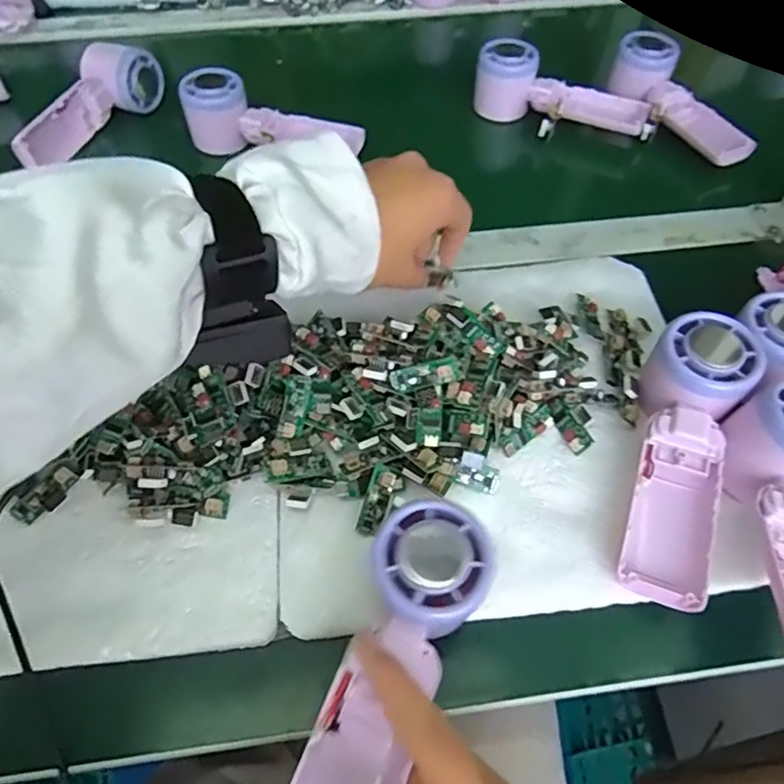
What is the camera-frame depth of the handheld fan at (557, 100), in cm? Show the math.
Opposite edges: (475, 70), (654, 128)
Physical size parallel to the image plane ≈ 17.5 cm
Size in the image = √((654 - 475)² + (128 - 70)²) = 188 px
Focal length ≈ 580 px
Distance = focal length · physical size / size in the image = 580 · 17.5 / 188 = 54.0 cm
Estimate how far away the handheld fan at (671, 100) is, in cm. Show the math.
Opposite edges: (618, 46), (755, 149)
Physical size parallel to the image plane ≈ 15.6 cm
Size in the image = √((755 - 618)² + (149 - 46)²) = 171 px
Distance = focal length · physical size / size in the image = 580 · 15.6 / 171 = 52.9 cm
